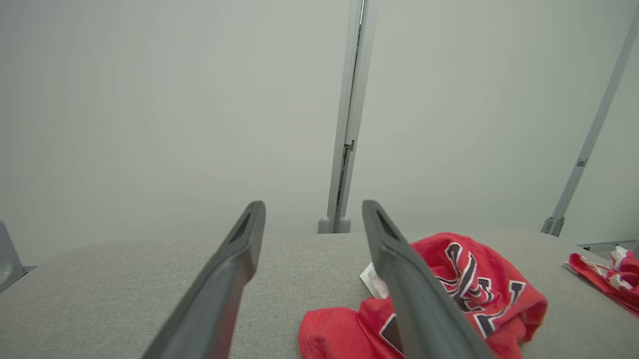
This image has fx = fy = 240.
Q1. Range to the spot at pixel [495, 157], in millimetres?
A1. Around 858 millimetres

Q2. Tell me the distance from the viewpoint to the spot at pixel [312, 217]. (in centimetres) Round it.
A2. Around 81 centimetres

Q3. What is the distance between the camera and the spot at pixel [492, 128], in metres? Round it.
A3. Around 0.81 metres

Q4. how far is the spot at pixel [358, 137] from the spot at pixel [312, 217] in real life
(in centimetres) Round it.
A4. Around 29 centimetres

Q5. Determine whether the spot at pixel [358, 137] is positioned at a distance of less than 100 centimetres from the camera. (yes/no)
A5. Yes

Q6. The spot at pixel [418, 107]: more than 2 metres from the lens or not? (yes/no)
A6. No

